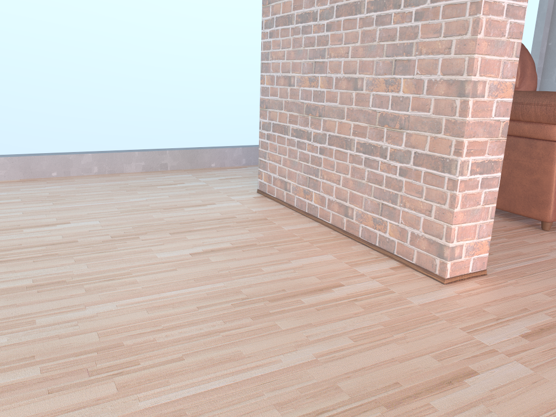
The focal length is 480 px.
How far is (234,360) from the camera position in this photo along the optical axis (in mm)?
1128

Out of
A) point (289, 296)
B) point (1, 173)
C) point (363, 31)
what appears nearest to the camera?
point (289, 296)

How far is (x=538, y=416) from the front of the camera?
3.19 feet

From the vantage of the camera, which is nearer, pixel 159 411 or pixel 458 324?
pixel 159 411

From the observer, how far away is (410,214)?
1.71 m

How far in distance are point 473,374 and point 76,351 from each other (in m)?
0.93

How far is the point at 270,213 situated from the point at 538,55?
13.2 feet

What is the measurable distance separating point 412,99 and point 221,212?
1.10 m

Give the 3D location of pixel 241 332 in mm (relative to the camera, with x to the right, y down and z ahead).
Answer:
(-94, 322, 1257)

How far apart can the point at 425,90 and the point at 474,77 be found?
0.19m

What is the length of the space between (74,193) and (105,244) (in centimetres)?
92

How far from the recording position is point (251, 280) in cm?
157

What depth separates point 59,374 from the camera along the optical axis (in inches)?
41.6

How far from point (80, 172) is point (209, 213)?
4.00 feet

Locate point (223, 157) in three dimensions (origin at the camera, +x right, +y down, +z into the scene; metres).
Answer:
(-0.40, -0.37, 3.52)

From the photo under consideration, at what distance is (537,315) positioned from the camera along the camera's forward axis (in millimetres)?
1403

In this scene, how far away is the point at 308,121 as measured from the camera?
2244 millimetres

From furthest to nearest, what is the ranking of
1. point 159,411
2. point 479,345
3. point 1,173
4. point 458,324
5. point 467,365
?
1. point 1,173
2. point 458,324
3. point 479,345
4. point 467,365
5. point 159,411

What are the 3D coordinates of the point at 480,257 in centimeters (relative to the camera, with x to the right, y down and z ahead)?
(70, 17, 166)

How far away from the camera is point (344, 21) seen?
194cm

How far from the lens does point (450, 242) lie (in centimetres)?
156

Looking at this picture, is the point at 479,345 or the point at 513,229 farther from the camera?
the point at 513,229

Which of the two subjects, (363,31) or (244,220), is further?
(244,220)
